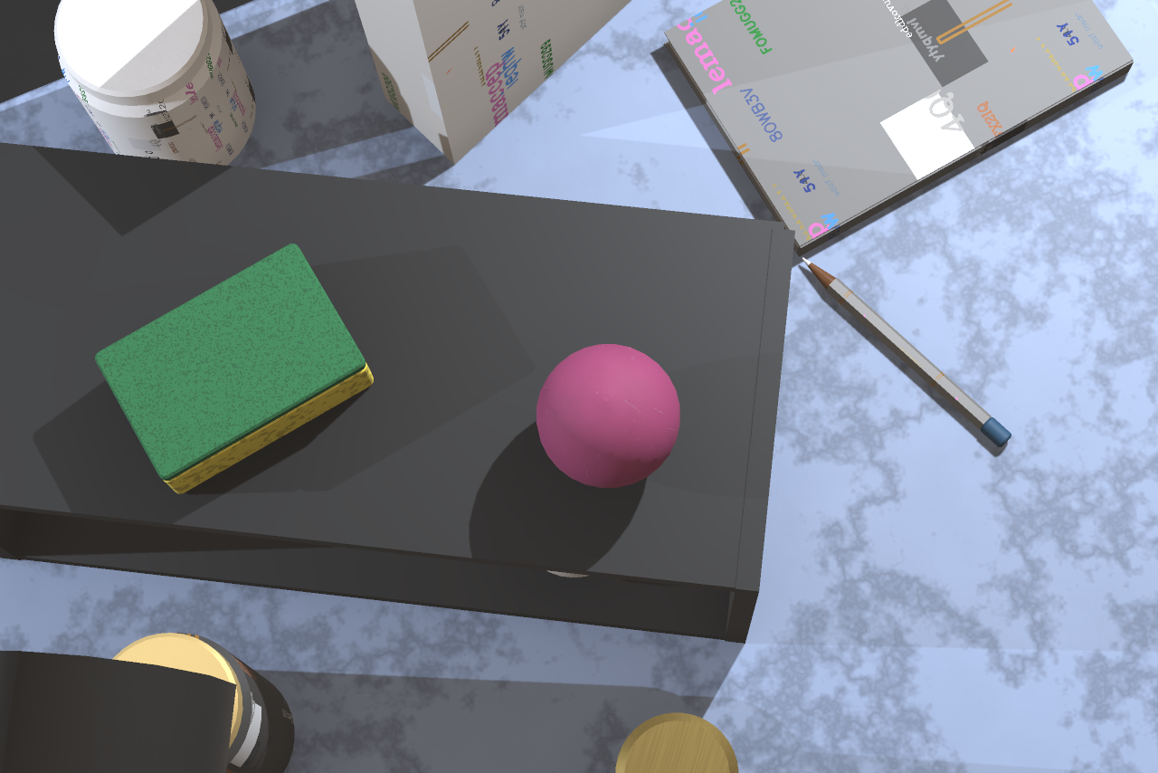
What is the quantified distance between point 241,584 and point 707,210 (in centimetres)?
30.9

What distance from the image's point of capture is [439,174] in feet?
3.74

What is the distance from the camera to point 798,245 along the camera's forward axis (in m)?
1.12

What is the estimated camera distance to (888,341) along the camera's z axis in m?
1.10

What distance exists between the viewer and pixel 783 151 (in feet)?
3.68

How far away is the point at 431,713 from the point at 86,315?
0.26 meters

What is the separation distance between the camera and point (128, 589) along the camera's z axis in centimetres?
108.9

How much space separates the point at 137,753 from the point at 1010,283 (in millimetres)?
782

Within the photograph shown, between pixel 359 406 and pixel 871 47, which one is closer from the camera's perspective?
pixel 359 406

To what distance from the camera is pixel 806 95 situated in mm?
1129

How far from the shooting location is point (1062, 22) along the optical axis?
1134 millimetres

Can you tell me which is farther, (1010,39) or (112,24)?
(1010,39)

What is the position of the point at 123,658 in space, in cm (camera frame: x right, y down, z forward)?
(-19.8, 11.8, 93.7)

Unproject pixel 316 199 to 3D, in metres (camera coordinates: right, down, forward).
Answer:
(-0.119, -0.085, 0.976)

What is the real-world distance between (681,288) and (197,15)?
0.915 feet

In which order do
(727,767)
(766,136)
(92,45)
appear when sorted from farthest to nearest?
1. (766,136)
2. (92,45)
3. (727,767)

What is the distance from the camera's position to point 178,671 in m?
0.41

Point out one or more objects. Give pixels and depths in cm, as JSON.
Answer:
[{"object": "sponge", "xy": [234, 369], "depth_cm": 92.1}, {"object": "book", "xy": [882, 91], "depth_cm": 112.8}]
